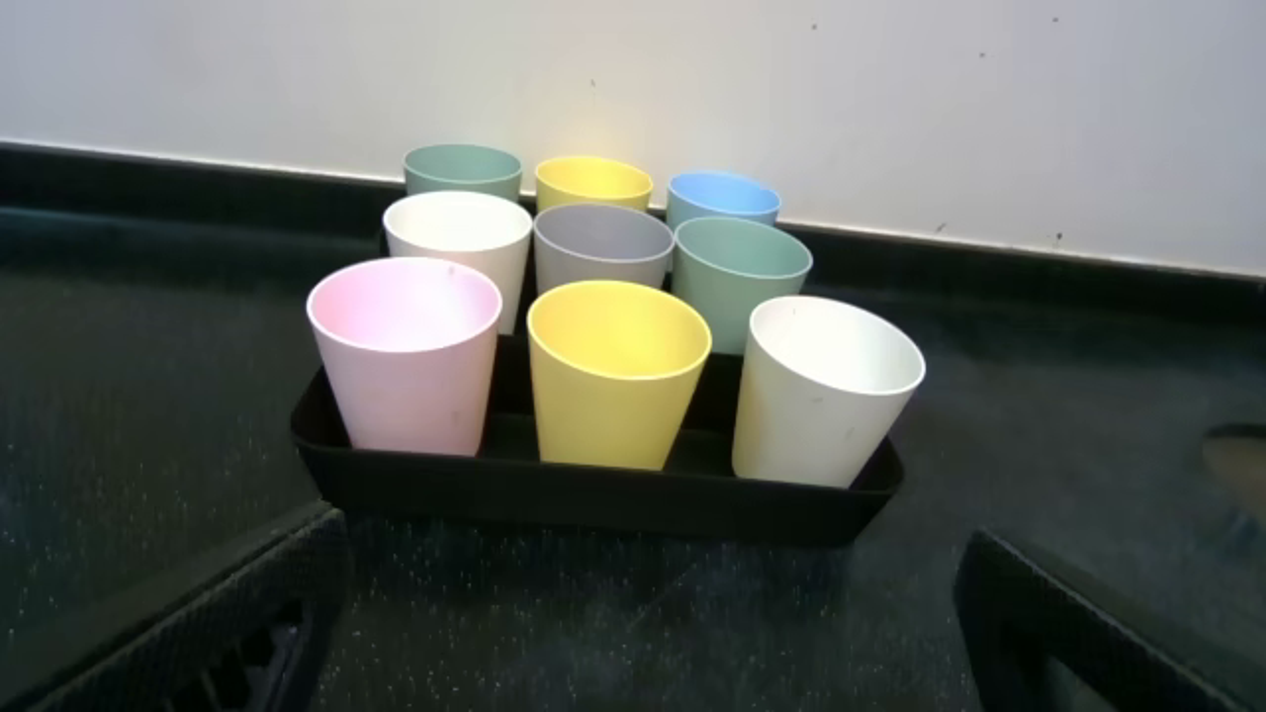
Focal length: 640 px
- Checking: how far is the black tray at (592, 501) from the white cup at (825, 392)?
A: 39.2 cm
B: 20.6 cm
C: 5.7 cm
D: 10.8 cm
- D
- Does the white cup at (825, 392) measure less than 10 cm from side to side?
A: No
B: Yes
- B
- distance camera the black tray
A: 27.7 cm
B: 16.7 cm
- A
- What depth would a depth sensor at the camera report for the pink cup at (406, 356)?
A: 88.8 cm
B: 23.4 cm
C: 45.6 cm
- B
